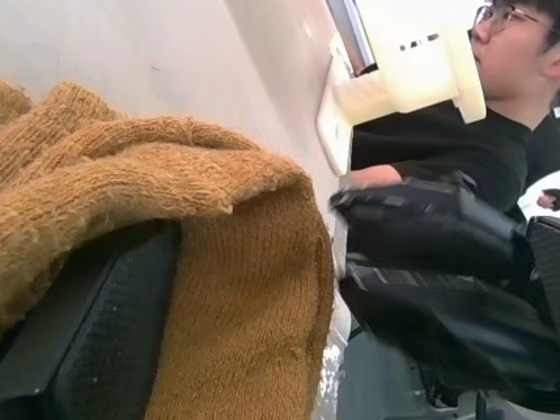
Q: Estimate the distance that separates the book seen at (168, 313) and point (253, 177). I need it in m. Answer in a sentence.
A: I'd need a view that shows the book, and this one doesn't.
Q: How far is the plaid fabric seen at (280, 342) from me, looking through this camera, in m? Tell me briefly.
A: There isn't a plaid fabric in this view.
Q: Give a pixel on a person, and its distance along the optical axis in m.
A: (514, 72), 0.861m
Q: distance camera point (80, 164)
I need it in m. Tell me briefly.
A: Point (80, 164) lies at roughly 0.075m from the camera.
